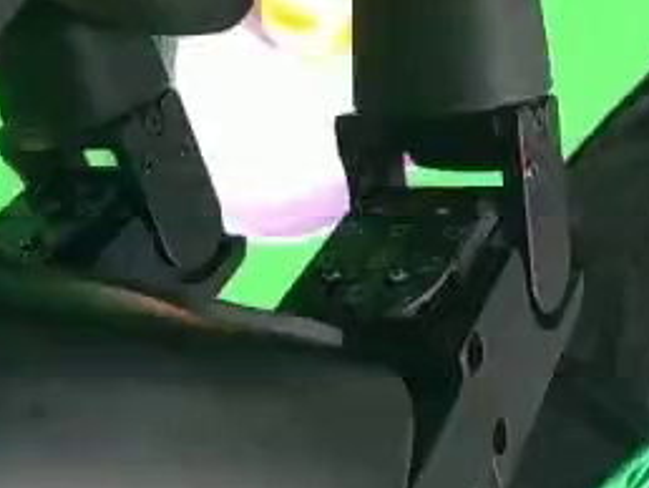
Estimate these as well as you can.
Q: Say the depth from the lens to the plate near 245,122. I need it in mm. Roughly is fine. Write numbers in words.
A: three hundred sixty-seven millimetres
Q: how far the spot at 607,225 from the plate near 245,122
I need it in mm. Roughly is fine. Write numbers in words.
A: seven hundred forty-one millimetres
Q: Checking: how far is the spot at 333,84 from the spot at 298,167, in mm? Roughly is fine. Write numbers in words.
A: thirty-six millimetres
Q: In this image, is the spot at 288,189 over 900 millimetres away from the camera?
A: no
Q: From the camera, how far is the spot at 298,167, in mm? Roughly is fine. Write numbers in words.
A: three hundred ninety-five millimetres
